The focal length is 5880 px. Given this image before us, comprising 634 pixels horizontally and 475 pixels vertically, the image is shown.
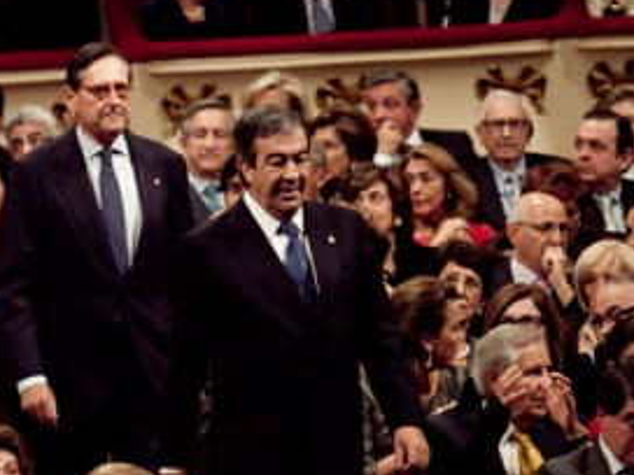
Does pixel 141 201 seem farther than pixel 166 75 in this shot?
No

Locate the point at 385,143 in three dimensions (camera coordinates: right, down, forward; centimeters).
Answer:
(24, -32, 2017)

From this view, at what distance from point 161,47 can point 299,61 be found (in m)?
0.53

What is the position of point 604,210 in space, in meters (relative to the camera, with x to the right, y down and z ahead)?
(0.95, -0.09, 19.48)

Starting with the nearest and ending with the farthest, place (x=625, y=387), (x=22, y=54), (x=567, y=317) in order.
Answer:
1. (x=625, y=387)
2. (x=567, y=317)
3. (x=22, y=54)

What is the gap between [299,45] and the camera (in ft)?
72.4

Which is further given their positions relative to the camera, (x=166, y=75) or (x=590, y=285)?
(x=166, y=75)

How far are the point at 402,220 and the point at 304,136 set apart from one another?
378cm

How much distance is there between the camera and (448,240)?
18162 mm

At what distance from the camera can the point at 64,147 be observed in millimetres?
15965

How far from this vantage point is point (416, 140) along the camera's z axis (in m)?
20.7

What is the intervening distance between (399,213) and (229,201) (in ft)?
2.03

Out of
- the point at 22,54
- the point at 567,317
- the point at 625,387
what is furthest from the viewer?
the point at 22,54

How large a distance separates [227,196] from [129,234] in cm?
201

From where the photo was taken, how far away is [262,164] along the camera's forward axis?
14.4 meters

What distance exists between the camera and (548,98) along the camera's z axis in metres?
22.2

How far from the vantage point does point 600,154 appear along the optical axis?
19447mm

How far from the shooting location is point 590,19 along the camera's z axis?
22.1m

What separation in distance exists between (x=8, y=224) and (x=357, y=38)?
641 cm

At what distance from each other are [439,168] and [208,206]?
85 centimetres

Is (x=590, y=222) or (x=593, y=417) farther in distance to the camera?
(x=590, y=222)

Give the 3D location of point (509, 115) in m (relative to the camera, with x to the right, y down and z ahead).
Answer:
(0.66, -0.42, 20.29)

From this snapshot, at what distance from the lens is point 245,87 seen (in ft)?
72.3
